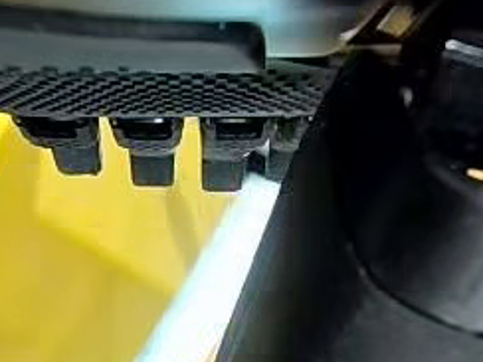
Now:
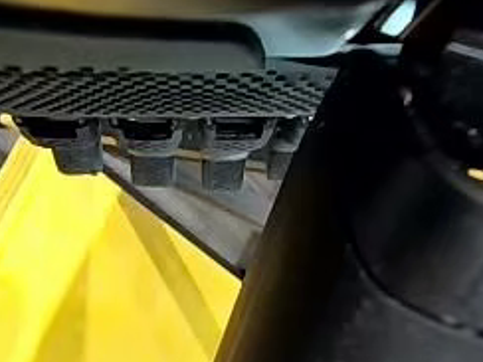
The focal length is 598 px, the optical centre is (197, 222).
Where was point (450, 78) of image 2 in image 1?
on the gripper
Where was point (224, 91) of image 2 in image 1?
on the gripper
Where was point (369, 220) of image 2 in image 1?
on the gripper
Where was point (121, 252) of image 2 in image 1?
hidden
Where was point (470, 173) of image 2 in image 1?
on the gripper
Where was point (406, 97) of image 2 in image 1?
on the gripper
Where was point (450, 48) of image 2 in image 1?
on the gripper
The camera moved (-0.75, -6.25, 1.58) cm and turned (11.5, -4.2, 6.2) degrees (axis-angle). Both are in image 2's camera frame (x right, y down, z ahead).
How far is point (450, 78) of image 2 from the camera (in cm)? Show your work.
Same point in image 1: it moves with the camera, so can't triangulate
Estimated depth ≈ 7.4 cm
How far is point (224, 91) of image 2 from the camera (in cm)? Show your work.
Same point in image 1: it moves with the camera, so can't triangulate
Estimated depth ≈ 9.5 cm
